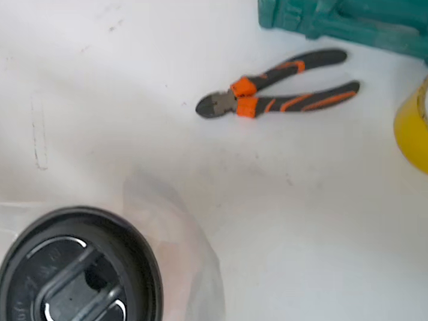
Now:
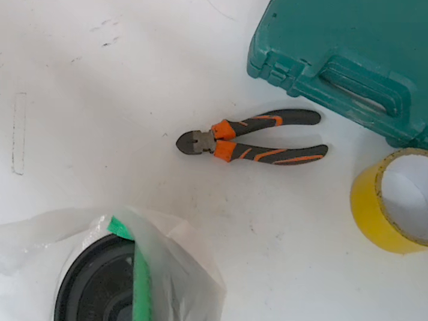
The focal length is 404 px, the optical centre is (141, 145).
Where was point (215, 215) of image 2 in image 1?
[247, 174]
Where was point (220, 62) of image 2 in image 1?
[231, 21]
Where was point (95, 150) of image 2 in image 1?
[114, 132]
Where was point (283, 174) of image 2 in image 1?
[315, 120]
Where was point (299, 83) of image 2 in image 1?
[316, 21]
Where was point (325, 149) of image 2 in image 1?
[357, 85]
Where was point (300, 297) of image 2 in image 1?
[354, 245]
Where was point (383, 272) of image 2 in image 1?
out of view
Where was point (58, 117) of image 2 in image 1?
[74, 107]
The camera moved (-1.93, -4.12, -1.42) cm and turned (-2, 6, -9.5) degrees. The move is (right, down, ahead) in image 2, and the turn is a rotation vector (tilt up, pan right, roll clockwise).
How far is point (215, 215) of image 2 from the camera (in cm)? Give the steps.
Match in image 1: (247, 174)
Lens distortion: small, but non-square pixels can throw off triangulation
Estimated depth: about 41.7 cm
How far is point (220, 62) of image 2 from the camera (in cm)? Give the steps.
Match in image 1: (231, 21)
Lens distortion: small, but non-square pixels can throw off triangulation
Estimated depth: about 47.8 cm
